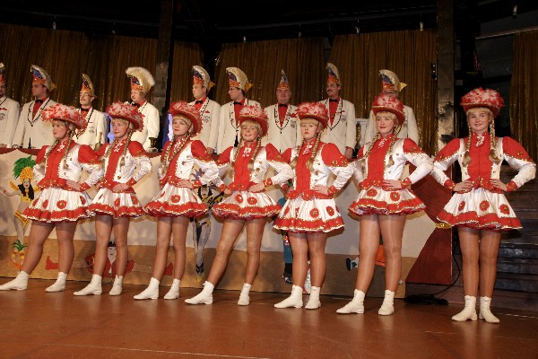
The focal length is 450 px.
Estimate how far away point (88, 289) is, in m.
3.712
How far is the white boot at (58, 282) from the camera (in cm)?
390.9
